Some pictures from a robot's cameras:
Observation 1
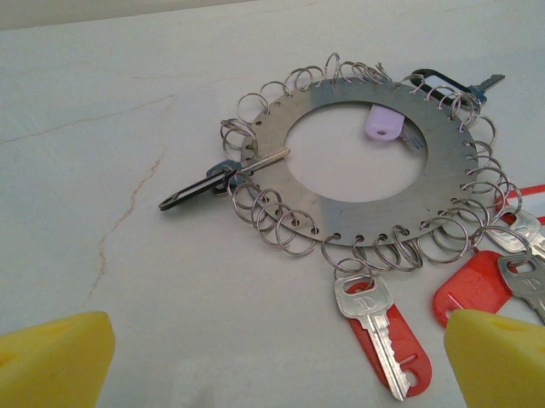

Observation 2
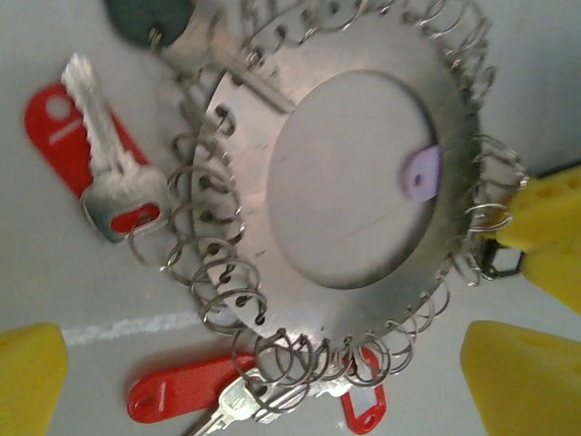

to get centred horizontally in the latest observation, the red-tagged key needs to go right.
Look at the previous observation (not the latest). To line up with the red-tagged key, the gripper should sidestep right.
